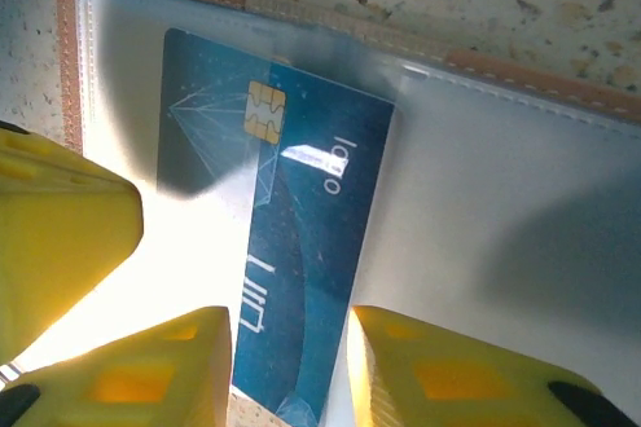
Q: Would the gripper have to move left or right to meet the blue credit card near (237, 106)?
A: left
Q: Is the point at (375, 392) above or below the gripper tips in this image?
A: below
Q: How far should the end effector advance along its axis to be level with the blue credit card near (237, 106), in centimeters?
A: 3.6 cm
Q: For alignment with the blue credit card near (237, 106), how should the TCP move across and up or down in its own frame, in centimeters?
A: 1.1 cm left / 3.0 cm up
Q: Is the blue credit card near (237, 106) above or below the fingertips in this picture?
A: above
